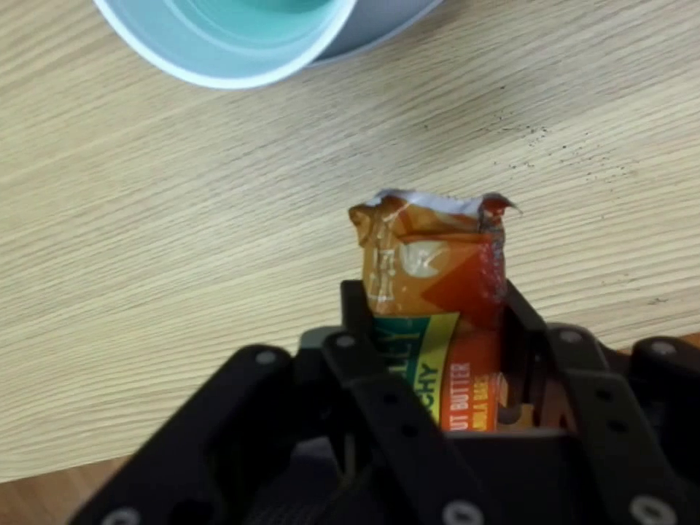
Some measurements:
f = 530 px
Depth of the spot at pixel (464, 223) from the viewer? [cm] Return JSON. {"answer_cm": 14.6}
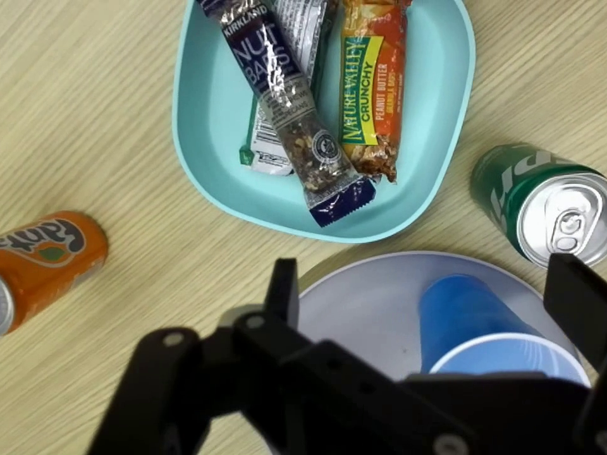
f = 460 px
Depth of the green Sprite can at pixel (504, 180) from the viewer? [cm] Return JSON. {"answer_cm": 26.7}
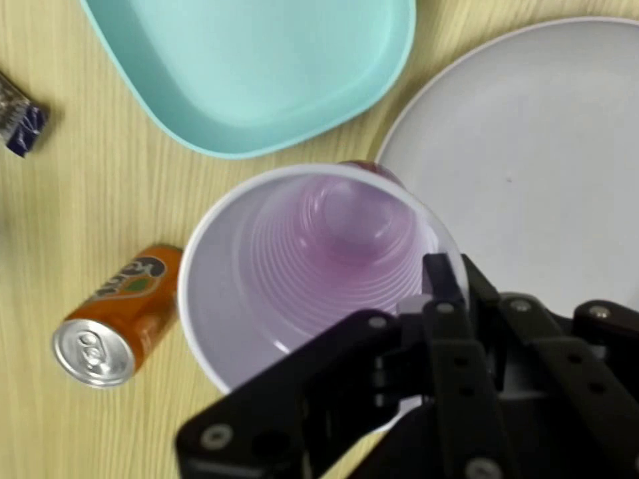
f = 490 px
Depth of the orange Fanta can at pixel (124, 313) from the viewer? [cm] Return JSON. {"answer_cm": 32.2}
